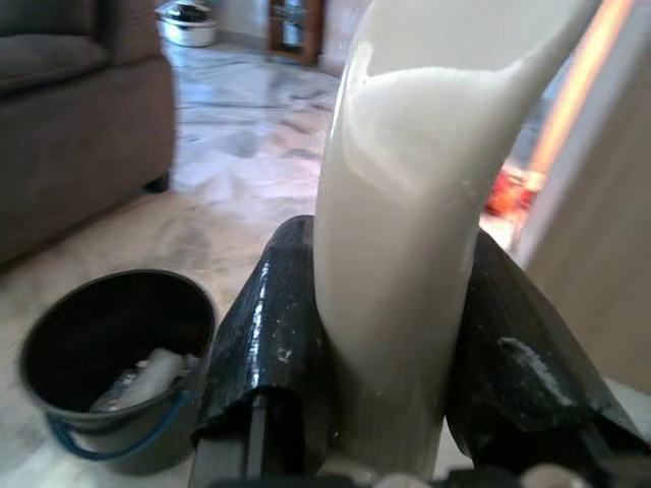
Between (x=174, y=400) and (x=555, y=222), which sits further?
(x=555, y=222)

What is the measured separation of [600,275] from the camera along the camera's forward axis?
0.863 meters

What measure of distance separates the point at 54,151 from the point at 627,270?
50.97 inches

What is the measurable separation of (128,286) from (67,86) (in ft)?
1.747

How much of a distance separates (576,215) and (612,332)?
291 mm

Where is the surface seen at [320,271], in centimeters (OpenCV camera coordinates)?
(-0.1, 0.5, 6.0)

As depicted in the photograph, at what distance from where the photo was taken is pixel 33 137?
917 millimetres

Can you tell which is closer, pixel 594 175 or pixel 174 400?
pixel 174 400

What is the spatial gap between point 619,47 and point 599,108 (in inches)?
5.03

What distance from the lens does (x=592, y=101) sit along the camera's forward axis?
870mm

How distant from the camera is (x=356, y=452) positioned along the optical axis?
0.069 meters

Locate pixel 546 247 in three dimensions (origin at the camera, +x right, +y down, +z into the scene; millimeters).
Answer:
(479, 16, 890)

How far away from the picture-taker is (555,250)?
2.896ft

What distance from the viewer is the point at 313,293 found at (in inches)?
2.45

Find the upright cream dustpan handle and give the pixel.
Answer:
(406, 204)

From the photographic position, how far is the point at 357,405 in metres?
0.065

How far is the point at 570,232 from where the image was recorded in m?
0.856

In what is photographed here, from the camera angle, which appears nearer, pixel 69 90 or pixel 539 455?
pixel 539 455
